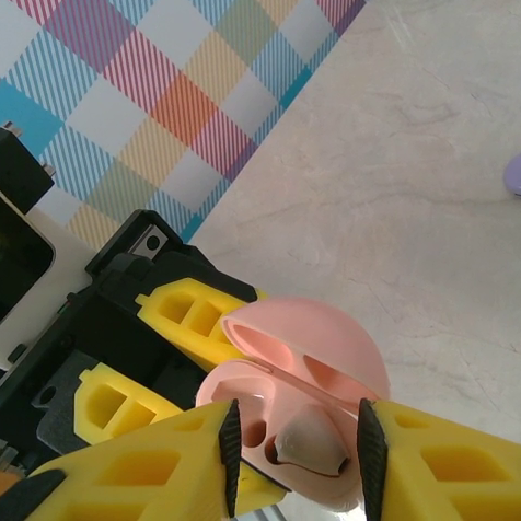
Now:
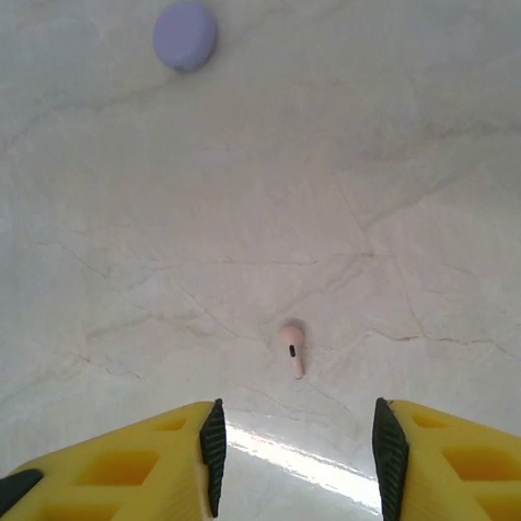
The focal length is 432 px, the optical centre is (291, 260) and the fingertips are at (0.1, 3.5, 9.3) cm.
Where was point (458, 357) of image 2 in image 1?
out of view
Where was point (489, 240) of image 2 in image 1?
out of view
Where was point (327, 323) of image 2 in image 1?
out of view
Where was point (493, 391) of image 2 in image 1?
out of view
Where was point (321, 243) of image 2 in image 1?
out of view
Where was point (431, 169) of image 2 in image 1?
out of view
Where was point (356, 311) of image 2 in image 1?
out of view
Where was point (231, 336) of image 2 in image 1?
[493, 408]
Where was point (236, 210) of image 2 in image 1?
out of view
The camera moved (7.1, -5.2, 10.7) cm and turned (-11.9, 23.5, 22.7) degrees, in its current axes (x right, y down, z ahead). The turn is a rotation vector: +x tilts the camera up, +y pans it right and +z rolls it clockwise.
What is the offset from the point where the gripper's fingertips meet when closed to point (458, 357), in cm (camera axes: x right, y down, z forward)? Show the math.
In image 1: out of view, so can't triangulate
Depth ≈ 24.3 cm
Right of the camera = (x - centre x) * depth / focal length = (458 - 291) * 24.3 / 432 = 9.4 cm
Down from the camera = (y - centre y) * depth / focal length = (357 - 260) * 24.3 / 432 = 5.5 cm
From the fingertips = (right, down, depth) - fingertips = (9.4, 5.5, 24.3) - (0.1, 3.5, 9.3) = (9.3, 2.0, 15.0) cm
Is that point where the fingertips would close? no
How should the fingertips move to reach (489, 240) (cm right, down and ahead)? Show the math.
In image 1: out of view, so can't triangulate
Depth ≈ 24.2 cm
Right of the camera = (x - centre x) * depth / focal length = (489 - 291) * 24.2 / 432 = 11.1 cm
Down from the camera = (y - centre y) * depth / focal length = (240 - 260) * 24.2 / 432 = -1.1 cm
From the fingertips = (right, down, depth) - fingertips = (11.1, -1.1, 24.2) - (0.1, 3.5, 9.3) = (11.0, -4.6, 14.9) cm
Is that point where the fingertips would close? no
